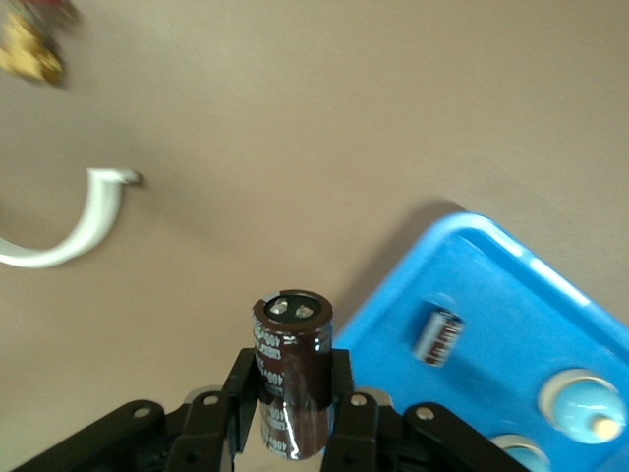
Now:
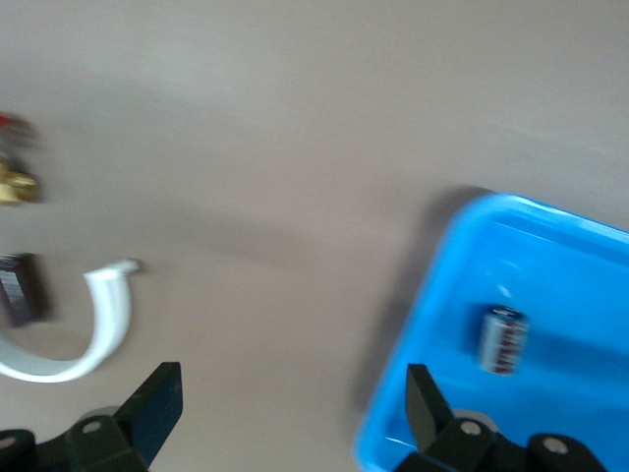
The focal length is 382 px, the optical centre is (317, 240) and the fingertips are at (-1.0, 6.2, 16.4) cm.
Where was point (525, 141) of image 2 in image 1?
[506, 179]
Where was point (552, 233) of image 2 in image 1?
[507, 260]
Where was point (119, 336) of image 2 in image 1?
[95, 240]
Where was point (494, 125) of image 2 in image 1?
[487, 158]
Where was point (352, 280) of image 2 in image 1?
[332, 250]
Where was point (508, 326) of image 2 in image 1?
[448, 326]
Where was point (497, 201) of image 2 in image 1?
[473, 220]
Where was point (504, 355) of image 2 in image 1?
[437, 349]
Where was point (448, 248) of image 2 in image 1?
[421, 247]
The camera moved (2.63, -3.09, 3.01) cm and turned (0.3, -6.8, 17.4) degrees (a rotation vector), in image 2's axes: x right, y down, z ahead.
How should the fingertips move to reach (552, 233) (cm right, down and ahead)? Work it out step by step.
Match in image 1: (507, 260)
Lens distortion: small
Without the rotation = (507, 260) rotated by (-0.3, 6.8, -17.4) degrees = (564, 194)
Shift in y = 194 − 233 = -39 px
Pixels from centre = 194 − 240 = -46 px
Depth = (focal length × move down − pixels from centre × move ahead) / shift = (382 × (-3.09) − (-46) × 3.01) / (-39) = (-1180.38 − (-138.46)) / (-39) = -1041.92 / (-39) = 26.7 cm
Right of the camera ≈ 16.6 cm
Down from the camera ≈ -0.5 cm
From the fingertips = (right, down, depth) − fingertips = (16.6, -0.5, 26.7) − (-1.0, 6.2, 16.4) = (17.6, -6.7, 10.3) cm
Is that point where the fingertips would close? no
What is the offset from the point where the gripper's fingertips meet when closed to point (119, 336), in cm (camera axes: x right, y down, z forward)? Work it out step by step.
Match in image 1: (95, 240)
Lens distortion: small
Without the rotation = (95, 240) rotated by (-0.3, 6.8, -17.4) degrees = (161, 298)
Shift in x = 161 − 119 = 42 px
Pixels from centre = 161 − 317 = -156 px
Depth = (focal length × move right − pixels from centre × move ahead) / shift = (382 × 2.63 − (-156) × 3.01) / 42 = (1004.66 − (-469.56)) / 42 = 1474.22 / 42 = 35.1 cm
Right of the camera ≈ -18.4 cm
Down from the camera ≈ 8.9 cm
From the fingertips = (right, down, depth) − fingertips = (-18.4, 8.9, 35.1) − (-1.0, 6.2, 16.4) = (-17.4, 2.7, 18.7) cm
Is that point where the fingertips would close? no
